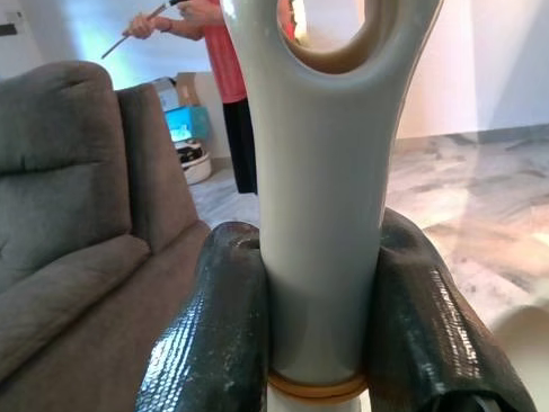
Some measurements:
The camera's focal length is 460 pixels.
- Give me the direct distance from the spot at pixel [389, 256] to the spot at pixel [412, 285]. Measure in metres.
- Approximately 0.009 metres
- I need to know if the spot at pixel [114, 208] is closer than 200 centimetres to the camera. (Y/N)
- Y
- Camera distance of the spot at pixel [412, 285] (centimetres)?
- Approximately 7.1 centimetres
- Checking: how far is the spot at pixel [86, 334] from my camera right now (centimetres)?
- Approximately 87.3 centimetres
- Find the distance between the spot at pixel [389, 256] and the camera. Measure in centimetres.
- Approximately 7.9 centimetres
